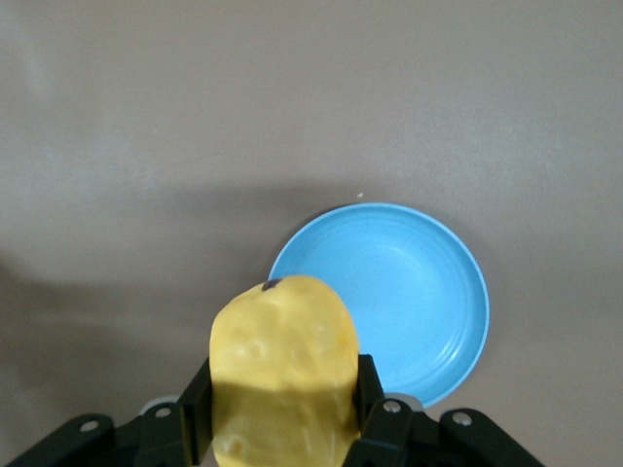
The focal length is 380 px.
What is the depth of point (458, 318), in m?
0.334
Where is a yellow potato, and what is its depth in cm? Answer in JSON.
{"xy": [282, 364], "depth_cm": 12.4}
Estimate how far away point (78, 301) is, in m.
0.406
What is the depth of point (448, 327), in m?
0.338
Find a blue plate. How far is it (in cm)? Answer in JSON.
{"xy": [419, 292], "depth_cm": 34.1}
